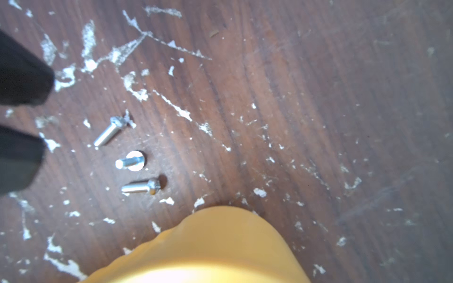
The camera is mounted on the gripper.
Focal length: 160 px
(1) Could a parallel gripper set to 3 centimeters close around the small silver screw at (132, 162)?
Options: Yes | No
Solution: Yes
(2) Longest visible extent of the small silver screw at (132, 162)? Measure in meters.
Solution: 0.017 meters.
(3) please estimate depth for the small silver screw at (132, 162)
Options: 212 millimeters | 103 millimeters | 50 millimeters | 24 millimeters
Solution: 103 millimeters
